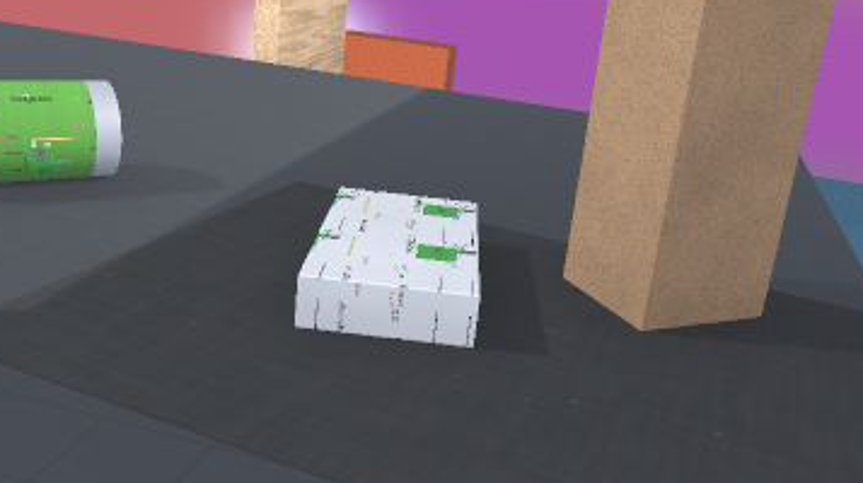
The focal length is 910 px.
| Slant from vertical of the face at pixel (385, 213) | 90° |
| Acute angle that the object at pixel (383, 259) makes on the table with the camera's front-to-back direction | 0° |
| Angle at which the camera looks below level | 20° |
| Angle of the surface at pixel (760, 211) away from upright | 0° |
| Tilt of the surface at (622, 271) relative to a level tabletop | 90° |
